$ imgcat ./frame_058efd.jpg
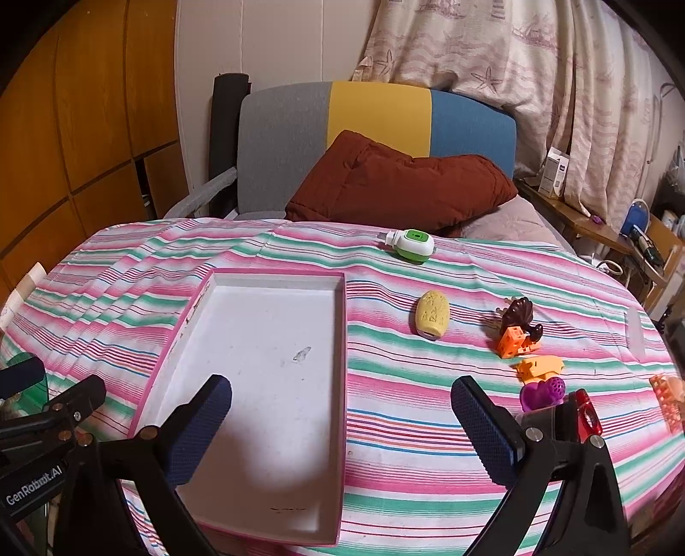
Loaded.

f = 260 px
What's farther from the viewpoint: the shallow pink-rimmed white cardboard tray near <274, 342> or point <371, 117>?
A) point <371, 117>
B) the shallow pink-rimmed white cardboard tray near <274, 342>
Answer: A
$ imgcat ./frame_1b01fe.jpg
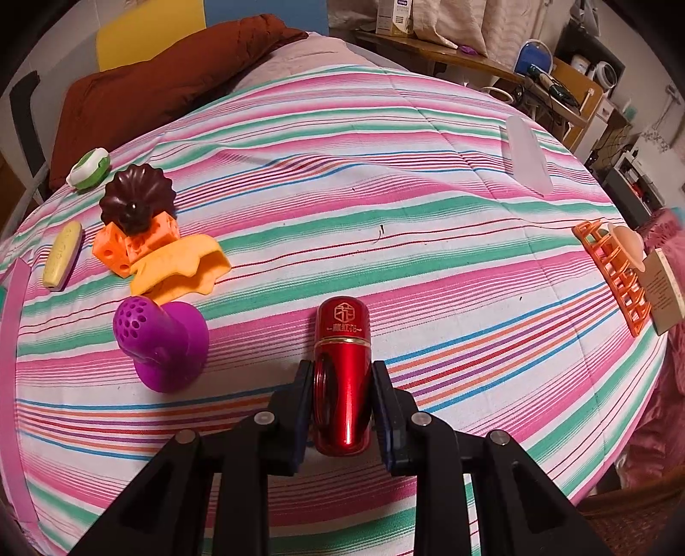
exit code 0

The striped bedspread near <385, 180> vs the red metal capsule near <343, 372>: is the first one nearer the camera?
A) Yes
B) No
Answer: B
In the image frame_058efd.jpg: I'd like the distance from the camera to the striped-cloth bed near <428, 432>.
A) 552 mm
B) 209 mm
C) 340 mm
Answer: B
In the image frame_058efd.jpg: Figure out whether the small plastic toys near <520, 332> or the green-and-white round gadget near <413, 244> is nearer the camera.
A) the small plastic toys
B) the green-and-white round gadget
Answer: A
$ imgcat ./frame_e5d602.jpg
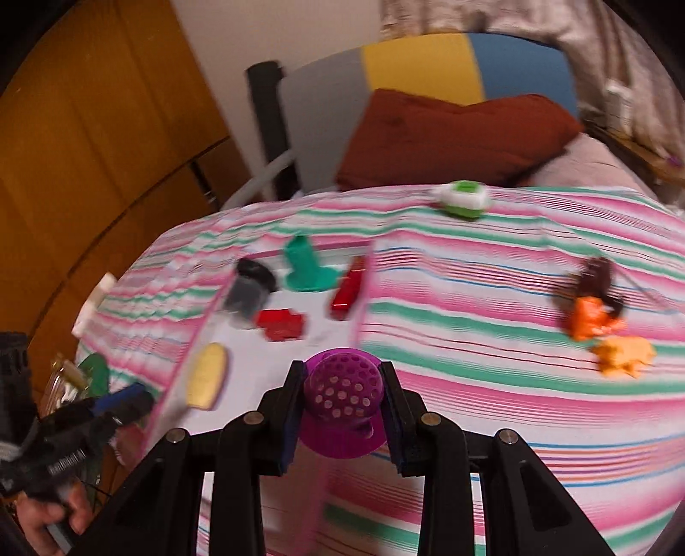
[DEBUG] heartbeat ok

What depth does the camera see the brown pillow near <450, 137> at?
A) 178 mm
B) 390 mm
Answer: B
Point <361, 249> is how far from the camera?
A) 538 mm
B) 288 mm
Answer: B
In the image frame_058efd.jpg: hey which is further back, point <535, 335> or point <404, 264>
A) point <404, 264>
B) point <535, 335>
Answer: A
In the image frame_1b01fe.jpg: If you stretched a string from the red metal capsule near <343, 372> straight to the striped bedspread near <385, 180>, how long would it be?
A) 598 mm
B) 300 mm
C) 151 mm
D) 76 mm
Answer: C
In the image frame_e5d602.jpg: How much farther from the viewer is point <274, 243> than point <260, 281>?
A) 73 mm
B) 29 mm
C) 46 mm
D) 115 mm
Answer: D
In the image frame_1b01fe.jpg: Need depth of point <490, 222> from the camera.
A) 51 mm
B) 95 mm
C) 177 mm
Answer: C
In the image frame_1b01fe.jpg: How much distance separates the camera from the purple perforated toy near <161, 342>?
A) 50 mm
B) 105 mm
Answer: B
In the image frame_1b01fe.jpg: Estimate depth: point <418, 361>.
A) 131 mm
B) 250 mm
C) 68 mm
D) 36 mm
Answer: A
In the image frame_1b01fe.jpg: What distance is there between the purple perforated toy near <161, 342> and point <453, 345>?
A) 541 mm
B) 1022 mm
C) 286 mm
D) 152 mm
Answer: D
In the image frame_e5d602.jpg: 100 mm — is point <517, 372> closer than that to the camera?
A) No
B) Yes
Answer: A
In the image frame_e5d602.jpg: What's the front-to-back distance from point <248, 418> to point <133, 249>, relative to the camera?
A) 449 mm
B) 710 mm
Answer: B
